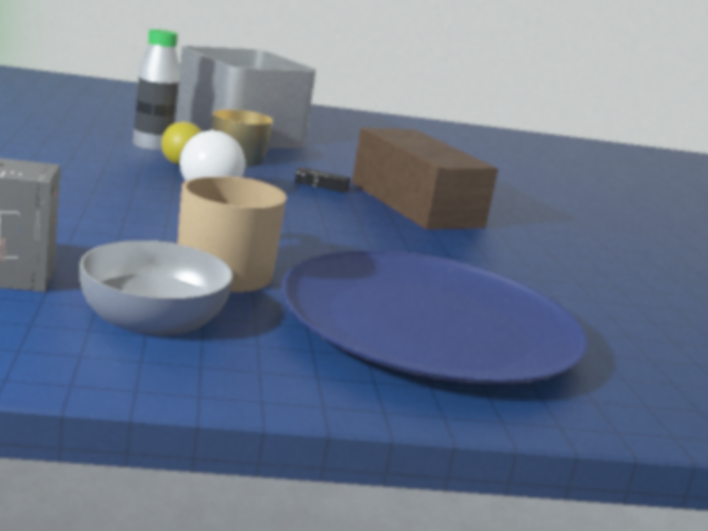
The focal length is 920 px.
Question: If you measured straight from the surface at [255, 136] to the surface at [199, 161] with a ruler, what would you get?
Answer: Around 5 in

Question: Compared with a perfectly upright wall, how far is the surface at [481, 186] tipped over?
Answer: Around 0°

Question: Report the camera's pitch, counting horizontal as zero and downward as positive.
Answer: Around 20°

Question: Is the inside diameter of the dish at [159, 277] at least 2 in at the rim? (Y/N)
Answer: Y

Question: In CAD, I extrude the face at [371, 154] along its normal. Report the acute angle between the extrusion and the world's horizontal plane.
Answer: Around 0°

